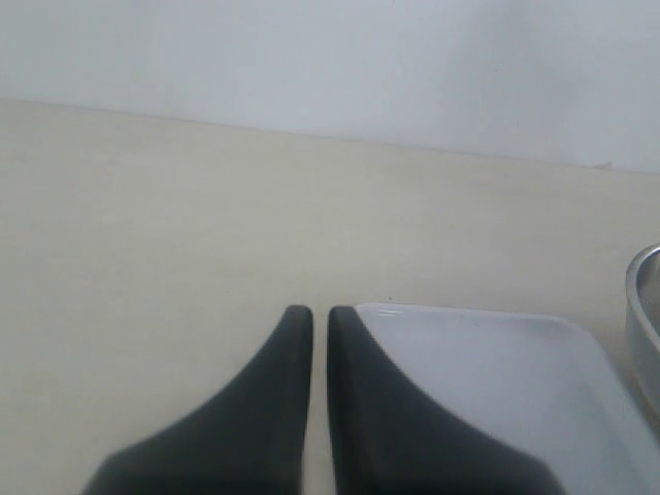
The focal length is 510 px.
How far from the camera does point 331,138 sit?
71.0 cm

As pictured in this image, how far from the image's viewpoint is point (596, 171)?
0.70m

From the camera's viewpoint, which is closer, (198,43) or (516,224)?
(516,224)

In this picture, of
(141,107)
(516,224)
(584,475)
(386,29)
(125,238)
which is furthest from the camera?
(141,107)

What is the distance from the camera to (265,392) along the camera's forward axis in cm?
7.7

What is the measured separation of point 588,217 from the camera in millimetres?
584

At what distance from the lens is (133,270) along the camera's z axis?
1.402 feet

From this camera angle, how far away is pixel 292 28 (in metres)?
0.63

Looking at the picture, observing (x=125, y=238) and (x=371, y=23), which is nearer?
(x=125, y=238)

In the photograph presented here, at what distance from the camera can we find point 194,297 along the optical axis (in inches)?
15.98

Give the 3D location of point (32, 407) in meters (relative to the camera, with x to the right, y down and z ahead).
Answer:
(-0.179, 0.111, 0.311)

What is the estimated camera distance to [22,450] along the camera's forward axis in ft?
0.94

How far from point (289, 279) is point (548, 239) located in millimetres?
283

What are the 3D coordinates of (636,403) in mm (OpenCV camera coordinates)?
(213, 123, 353)

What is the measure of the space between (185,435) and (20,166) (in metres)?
0.60

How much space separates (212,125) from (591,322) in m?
0.52

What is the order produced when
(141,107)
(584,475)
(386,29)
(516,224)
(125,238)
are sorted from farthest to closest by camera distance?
(141,107) → (386,29) → (516,224) → (125,238) → (584,475)

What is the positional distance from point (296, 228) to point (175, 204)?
0.13 meters

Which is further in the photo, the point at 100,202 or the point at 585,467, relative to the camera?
the point at 100,202

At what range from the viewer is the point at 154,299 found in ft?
1.31

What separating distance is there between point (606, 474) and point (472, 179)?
15.47 inches

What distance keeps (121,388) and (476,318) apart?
270mm

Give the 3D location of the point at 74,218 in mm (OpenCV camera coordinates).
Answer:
(-240, -6, 485)
